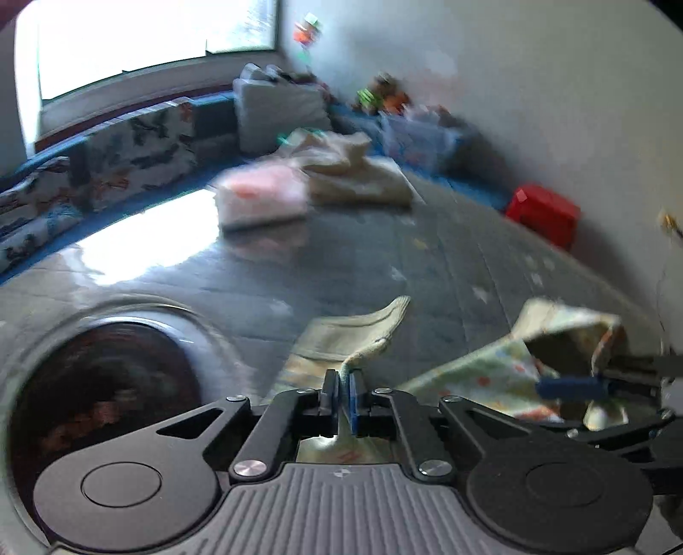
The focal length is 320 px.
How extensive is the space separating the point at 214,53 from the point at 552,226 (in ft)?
8.881

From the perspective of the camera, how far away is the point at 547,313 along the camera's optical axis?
254 mm

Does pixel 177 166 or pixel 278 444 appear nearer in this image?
pixel 278 444

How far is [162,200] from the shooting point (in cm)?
123.9

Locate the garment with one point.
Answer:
(362, 337)

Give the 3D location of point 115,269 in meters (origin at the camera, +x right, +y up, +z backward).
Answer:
(-0.288, 0.038, -0.324)

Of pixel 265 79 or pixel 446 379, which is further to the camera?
pixel 265 79

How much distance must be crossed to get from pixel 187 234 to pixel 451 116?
153.9 cm

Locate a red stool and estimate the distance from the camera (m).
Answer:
(541, 214), 1.071 m

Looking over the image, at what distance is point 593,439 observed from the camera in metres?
0.118

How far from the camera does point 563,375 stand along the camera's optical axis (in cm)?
23.7

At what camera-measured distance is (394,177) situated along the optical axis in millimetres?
483

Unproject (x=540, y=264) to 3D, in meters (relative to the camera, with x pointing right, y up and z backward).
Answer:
(0.272, 0.049, -0.378)

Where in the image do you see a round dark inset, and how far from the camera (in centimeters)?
(98, 397), 20.2 centimeters

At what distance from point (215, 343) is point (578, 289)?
0.438 metres

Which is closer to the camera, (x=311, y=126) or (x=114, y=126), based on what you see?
(x=114, y=126)

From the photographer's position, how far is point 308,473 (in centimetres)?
5.9

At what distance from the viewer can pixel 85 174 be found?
3.671ft

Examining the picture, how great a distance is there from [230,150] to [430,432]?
77.05 inches

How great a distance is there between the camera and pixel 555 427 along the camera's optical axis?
0.147 metres
